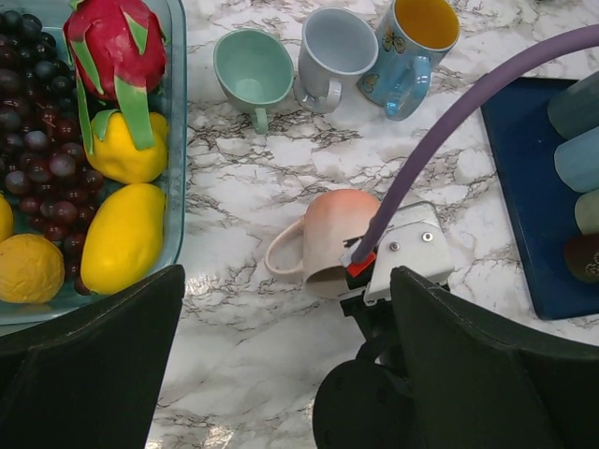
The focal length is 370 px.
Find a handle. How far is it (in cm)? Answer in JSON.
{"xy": [408, 93], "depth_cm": 41.1}
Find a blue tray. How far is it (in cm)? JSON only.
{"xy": [525, 140], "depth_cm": 54.5}
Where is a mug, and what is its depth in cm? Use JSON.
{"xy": [253, 63], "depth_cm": 43.5}
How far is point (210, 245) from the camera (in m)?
0.397
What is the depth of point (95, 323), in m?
0.089
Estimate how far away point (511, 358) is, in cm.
6.4
